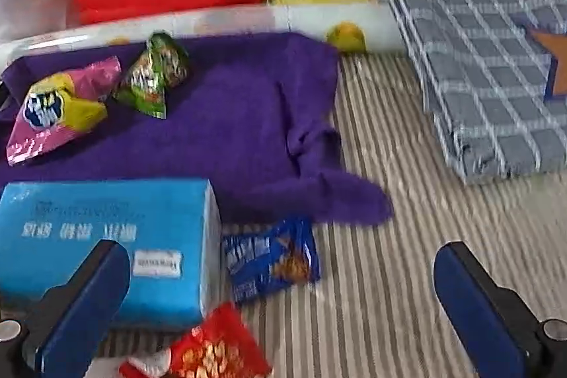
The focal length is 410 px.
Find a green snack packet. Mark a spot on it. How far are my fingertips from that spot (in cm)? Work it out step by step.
Where the fingertips would meet: pixel (285, 245), depth ≈ 12.9 cm
Green snack packet: pixel (161, 67), depth ≈ 36.3 cm
Forward = object depth − fingertip depth = 36.3 − 12.9 = 23.4 cm
Right of the fingertips ≈ -11.3 cm
Down from the fingertips ≈ -9.8 cm
Total distance = √(forward² + right² + down²) = √(23.4² + (-11.3)² + (-9.8)²) = 27.8 cm
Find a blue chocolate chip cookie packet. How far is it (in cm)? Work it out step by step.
Position in the image: (271, 260)
Edges: (229, 271), (315, 246)
Size in pixels = √((315 − 229)² + (271 − 246)²) = 90 px
True size ≈ 5.8 cm
Depth = focal length × true size ÷ size in pixels = 410 × 5.8 ÷ 90 = 26.4 cm
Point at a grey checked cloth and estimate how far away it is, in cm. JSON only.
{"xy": [462, 16], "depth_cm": 40.8}
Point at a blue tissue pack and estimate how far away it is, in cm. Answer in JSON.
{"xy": [43, 228], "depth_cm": 20.8}
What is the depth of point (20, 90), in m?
0.381
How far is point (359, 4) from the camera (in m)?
0.431
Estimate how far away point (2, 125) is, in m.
0.347
